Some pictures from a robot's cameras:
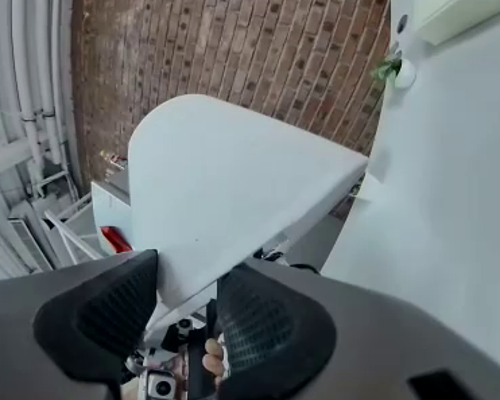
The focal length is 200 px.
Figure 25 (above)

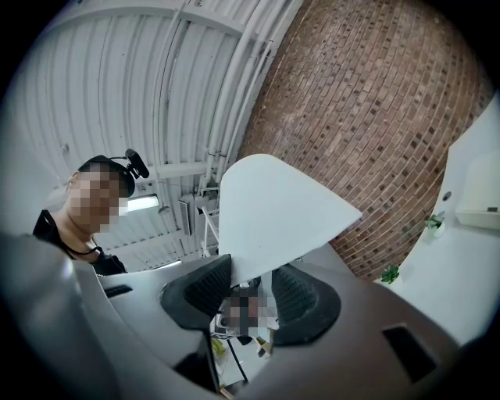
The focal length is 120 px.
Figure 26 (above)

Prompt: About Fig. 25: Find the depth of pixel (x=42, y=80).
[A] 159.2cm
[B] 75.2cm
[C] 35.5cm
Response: [B]

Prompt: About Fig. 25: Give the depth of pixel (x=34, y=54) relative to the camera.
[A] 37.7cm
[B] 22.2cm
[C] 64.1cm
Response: [C]

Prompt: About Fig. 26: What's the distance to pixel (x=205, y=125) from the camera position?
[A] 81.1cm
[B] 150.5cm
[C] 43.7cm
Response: [B]

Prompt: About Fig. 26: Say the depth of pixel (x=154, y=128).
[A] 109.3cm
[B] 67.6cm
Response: [A]

